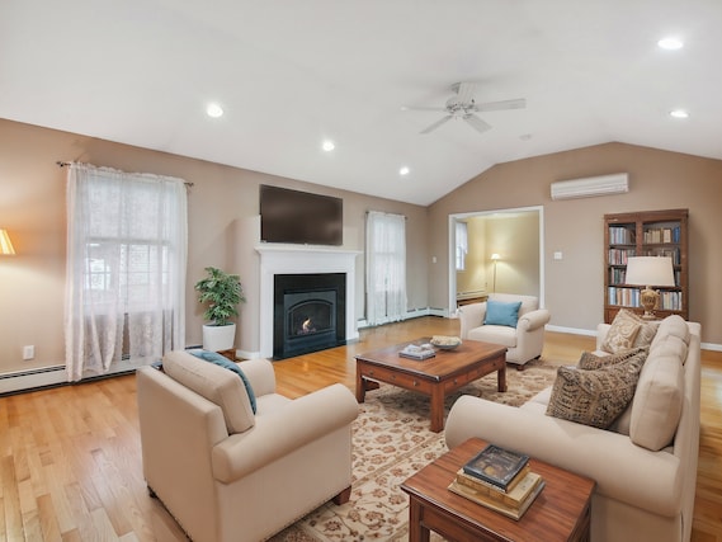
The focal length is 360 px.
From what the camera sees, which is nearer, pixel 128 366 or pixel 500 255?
pixel 128 366

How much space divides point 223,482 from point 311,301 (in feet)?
12.8

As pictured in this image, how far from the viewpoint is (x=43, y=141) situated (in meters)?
3.74

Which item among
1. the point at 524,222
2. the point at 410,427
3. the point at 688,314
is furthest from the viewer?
the point at 524,222

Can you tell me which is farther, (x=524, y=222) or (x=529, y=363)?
(x=524, y=222)

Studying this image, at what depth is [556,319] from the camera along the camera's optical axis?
20.5 ft

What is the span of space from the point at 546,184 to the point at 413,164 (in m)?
2.42

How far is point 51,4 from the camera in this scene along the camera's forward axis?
8.60 feet

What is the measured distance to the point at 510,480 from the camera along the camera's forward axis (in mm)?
1169

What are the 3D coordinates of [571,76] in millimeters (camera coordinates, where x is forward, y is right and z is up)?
(3539, 2098, 1930)

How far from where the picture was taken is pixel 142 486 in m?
2.12

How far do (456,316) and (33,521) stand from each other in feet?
23.1

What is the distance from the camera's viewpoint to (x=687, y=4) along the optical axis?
79.7 inches

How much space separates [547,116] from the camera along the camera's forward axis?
465 cm

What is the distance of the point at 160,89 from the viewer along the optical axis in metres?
3.55

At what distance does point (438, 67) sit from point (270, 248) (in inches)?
110

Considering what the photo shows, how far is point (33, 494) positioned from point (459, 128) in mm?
5600

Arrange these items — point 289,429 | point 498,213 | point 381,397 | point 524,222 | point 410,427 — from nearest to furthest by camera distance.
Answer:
point 289,429 < point 410,427 < point 381,397 < point 498,213 < point 524,222

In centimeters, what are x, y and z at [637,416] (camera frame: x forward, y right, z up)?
(130, 102, -53)

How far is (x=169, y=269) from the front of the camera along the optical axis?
14.7ft

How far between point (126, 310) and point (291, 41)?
3308 mm

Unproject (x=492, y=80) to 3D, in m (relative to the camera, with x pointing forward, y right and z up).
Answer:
(3.72, 1.37, 1.97)
